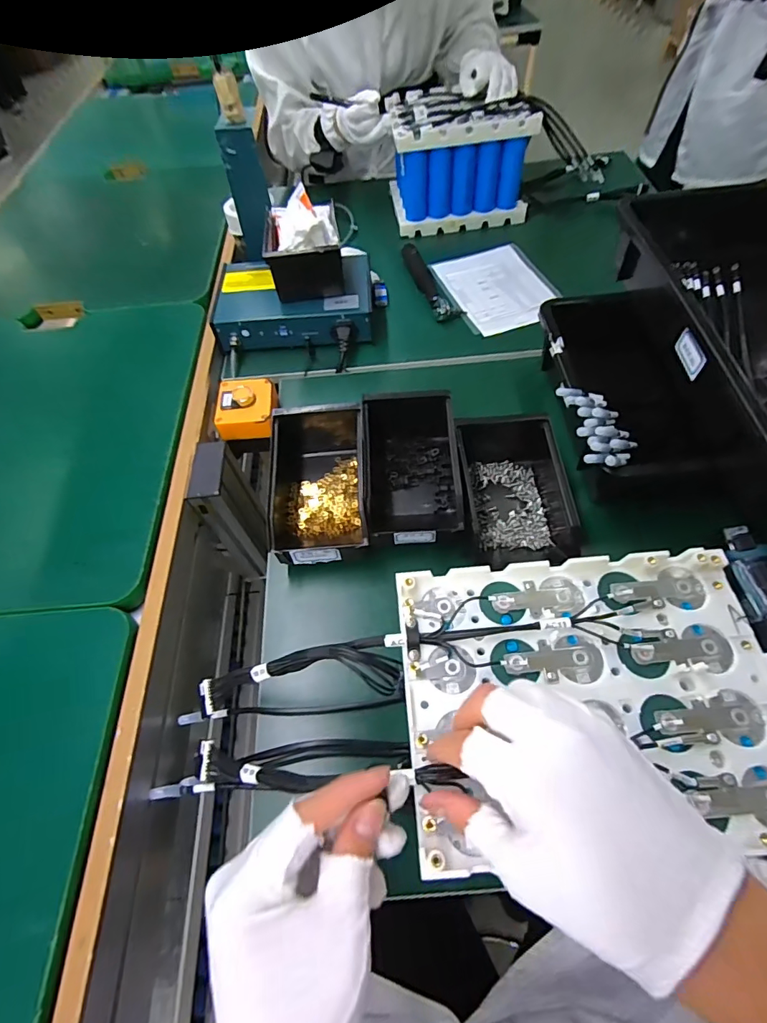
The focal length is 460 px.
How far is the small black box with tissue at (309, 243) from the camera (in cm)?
66.1
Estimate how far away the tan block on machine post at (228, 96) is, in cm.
63.5
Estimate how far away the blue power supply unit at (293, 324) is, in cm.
70.4
